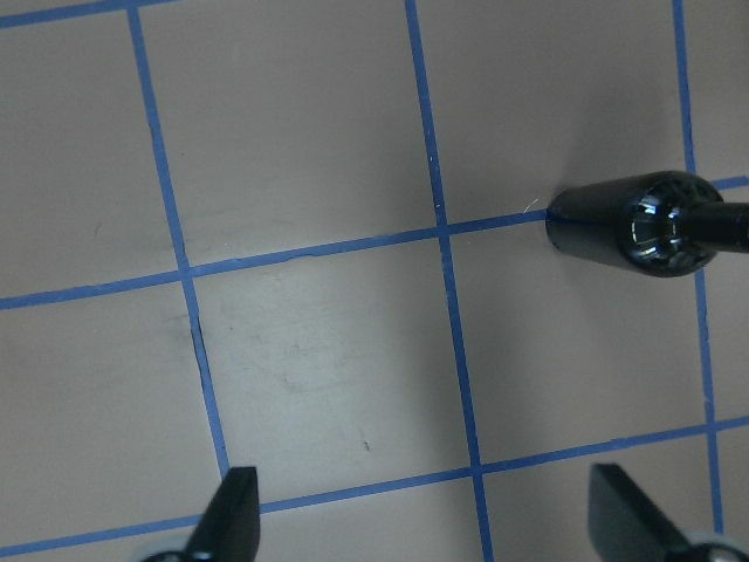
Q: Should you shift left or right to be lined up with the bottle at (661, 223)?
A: right
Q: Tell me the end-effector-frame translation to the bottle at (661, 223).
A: 16.8 centimeters to the right / 7.6 centimeters up / 19.2 centimeters forward
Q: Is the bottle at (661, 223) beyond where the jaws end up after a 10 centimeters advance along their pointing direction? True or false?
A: true
